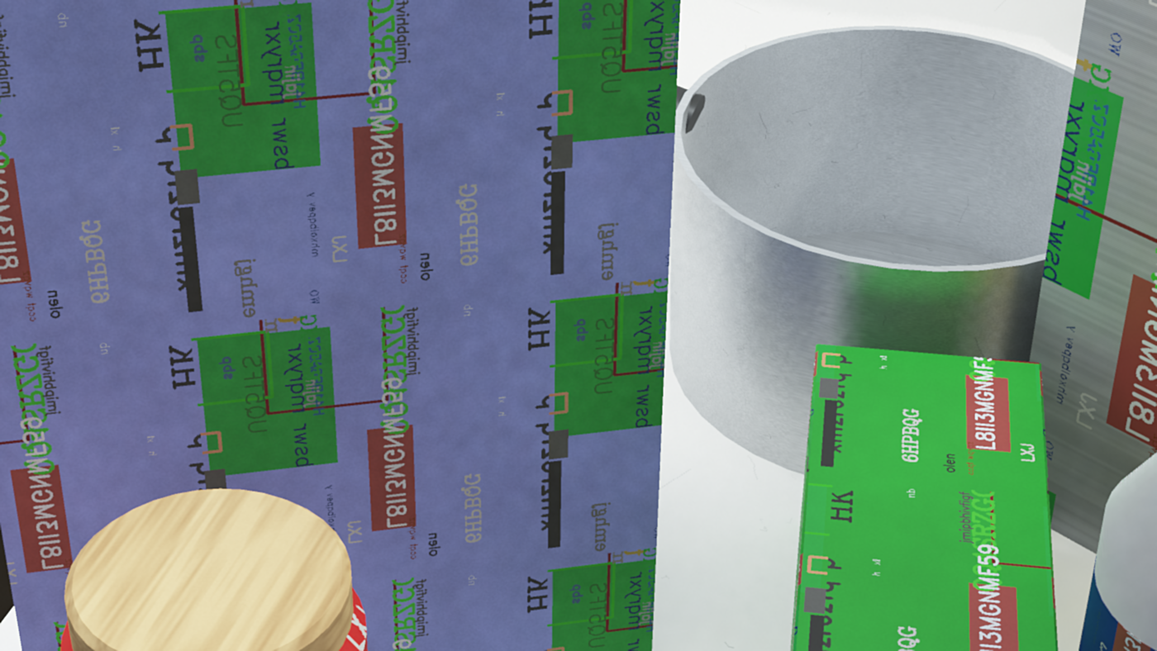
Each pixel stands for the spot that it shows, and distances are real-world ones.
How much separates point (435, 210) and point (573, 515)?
121 millimetres

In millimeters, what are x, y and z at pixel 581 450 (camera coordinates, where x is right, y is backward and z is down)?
(1, -694, 37)

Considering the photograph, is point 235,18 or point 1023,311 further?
point 1023,311

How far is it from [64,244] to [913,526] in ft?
0.84

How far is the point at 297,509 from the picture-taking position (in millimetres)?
582

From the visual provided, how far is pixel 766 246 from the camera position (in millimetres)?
781

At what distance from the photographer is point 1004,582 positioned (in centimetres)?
66.8

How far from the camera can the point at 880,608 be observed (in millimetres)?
658

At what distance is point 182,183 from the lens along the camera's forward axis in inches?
24.19

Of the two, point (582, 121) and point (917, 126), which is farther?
point (917, 126)

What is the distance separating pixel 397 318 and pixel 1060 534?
272mm

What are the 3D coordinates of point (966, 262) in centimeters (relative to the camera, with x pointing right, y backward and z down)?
(15.5, -93.1, -2.5)

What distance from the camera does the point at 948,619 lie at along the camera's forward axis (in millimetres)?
655

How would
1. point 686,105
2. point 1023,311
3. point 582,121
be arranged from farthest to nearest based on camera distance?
point 686,105, point 1023,311, point 582,121

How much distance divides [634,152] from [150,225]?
0.13m

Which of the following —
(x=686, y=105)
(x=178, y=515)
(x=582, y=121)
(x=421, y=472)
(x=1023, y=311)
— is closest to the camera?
(x=178, y=515)

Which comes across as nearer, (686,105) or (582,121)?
(582,121)

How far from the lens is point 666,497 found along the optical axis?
0.81 metres

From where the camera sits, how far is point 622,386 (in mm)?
683

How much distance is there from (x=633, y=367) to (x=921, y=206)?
0.959ft

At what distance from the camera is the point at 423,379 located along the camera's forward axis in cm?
66.7

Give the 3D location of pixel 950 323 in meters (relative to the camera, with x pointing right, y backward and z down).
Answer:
(0.123, -0.775, -0.001)

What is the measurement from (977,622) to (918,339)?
0.15 metres
